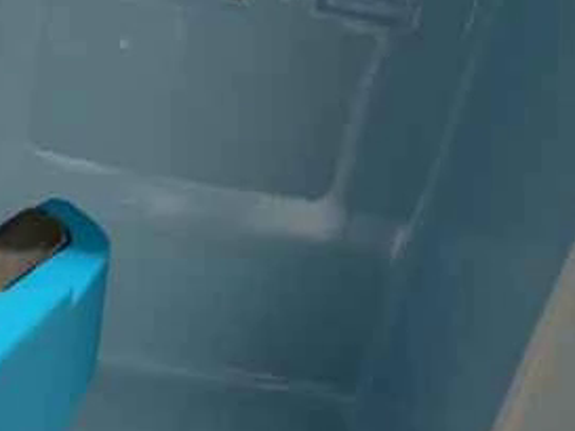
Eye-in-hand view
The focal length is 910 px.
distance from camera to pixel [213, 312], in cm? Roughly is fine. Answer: Depth: 36 cm.
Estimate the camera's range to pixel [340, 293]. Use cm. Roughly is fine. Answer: The camera is 36 cm from pixel [340, 293].
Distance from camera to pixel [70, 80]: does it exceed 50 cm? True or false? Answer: False
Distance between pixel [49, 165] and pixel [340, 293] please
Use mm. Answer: About 120 mm apart.
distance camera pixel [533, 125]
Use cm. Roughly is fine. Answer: It's 26 cm away.
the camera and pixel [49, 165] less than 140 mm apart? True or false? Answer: False
